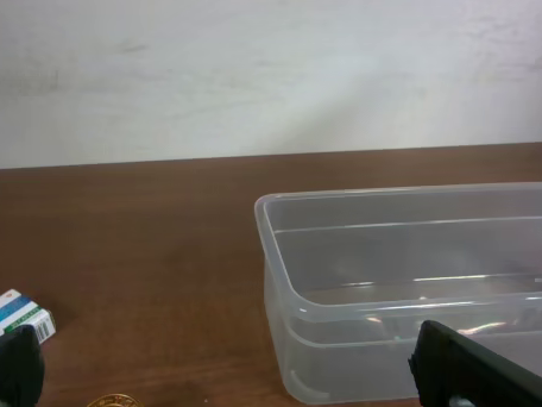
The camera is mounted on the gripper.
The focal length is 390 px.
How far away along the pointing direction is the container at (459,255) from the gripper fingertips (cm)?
The container at (459,255) is 22.9 cm ahead.
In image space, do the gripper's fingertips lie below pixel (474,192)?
Yes.
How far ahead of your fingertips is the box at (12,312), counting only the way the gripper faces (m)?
0.163 m.
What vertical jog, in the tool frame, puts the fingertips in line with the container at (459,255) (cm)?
Move 12.3 cm down.
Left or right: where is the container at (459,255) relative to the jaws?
That's right.
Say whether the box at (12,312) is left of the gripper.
Yes.
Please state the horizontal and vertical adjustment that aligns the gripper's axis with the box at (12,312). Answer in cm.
You'd move 17.2 cm left and 13.4 cm down.
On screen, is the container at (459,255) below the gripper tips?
No.
